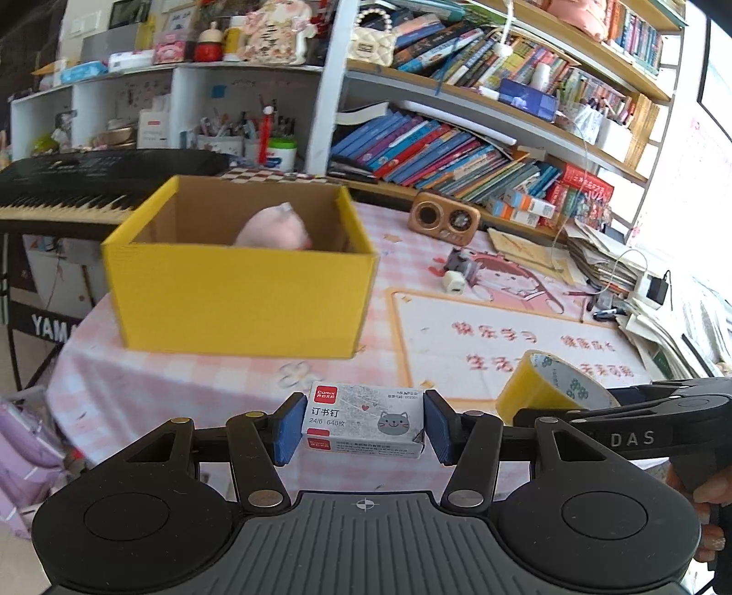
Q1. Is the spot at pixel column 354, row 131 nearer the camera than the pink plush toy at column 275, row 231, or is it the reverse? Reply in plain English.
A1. Between the spot at pixel column 354, row 131 and the pink plush toy at column 275, row 231, the one more in the foreground is the pink plush toy at column 275, row 231.

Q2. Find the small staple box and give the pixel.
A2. column 364, row 424

